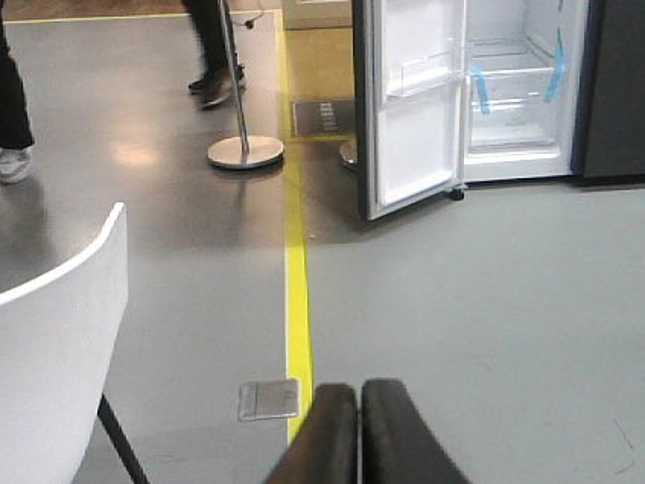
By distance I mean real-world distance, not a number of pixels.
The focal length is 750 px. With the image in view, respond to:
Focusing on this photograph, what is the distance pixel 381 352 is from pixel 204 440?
0.42 metres

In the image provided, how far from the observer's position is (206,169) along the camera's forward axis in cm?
262.4

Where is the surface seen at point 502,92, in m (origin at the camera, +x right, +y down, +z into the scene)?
(0.546, -0.454, 2.262)

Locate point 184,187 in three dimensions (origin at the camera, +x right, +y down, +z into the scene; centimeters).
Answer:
(-45.1, -17.6, 248.5)

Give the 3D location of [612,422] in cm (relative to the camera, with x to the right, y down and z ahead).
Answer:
(54.5, 34.0, 139.8)

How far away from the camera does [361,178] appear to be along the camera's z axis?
2.05 m

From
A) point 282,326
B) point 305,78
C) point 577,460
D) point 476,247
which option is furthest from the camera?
point 305,78

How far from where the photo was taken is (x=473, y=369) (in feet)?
5.12

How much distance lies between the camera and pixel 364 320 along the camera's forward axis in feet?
5.72

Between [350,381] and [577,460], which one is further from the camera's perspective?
[350,381]

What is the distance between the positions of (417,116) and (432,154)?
150 millimetres

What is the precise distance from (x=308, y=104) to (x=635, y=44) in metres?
1.45

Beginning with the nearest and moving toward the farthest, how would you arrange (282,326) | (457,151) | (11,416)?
1. (11,416)
2. (282,326)
3. (457,151)

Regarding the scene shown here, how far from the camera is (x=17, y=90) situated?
2.32 meters

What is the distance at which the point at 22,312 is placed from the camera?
52.9cm

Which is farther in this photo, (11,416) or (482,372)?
(482,372)

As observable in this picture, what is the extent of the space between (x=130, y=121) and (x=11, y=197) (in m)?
0.76

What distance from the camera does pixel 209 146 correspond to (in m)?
2.81

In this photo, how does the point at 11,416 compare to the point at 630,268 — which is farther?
the point at 630,268

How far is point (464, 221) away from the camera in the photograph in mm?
2158

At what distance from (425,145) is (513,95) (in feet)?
1.22

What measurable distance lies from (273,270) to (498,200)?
75.5 centimetres

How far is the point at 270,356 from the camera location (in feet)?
5.40
